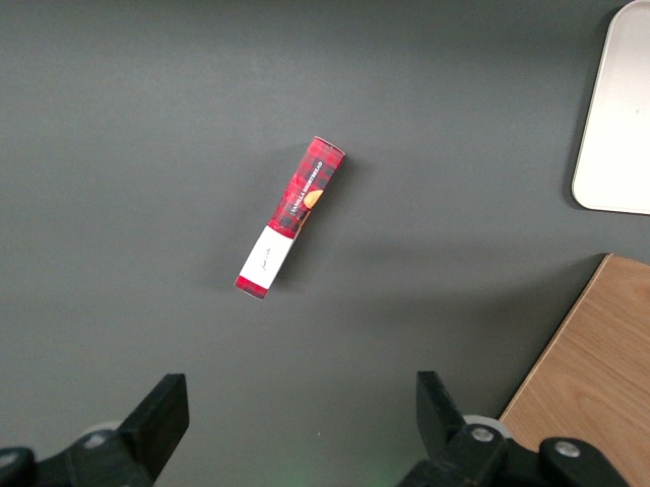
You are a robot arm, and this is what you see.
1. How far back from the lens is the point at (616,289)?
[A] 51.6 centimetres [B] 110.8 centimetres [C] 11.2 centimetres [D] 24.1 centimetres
[A] 51.6 centimetres
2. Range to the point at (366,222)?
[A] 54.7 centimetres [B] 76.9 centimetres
[A] 54.7 centimetres
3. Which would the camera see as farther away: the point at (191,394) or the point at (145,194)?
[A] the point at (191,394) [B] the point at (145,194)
[A] the point at (191,394)
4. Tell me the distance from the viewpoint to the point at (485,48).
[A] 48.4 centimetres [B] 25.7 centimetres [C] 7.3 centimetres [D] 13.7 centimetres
[A] 48.4 centimetres
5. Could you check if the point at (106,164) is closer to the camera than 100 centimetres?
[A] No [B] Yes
[B] Yes
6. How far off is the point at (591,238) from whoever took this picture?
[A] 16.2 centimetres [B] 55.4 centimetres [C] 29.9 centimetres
[B] 55.4 centimetres
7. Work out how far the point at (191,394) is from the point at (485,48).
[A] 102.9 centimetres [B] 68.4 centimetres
[B] 68.4 centimetres
